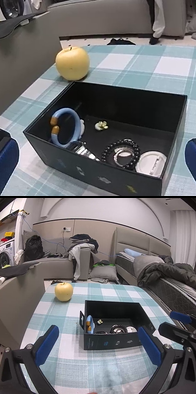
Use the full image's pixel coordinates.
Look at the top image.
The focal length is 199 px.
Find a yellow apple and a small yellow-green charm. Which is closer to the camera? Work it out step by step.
Yellow apple: at (72, 63), depth ~ 41.0 cm
Small yellow-green charm: at (101, 125), depth ~ 30.4 cm
Compare the depths: 30.4 < 41.0
Closer: small yellow-green charm
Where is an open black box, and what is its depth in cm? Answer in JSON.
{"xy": [97, 177], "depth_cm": 20.0}
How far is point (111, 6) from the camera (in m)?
1.373
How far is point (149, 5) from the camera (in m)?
1.241
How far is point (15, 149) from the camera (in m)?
0.105
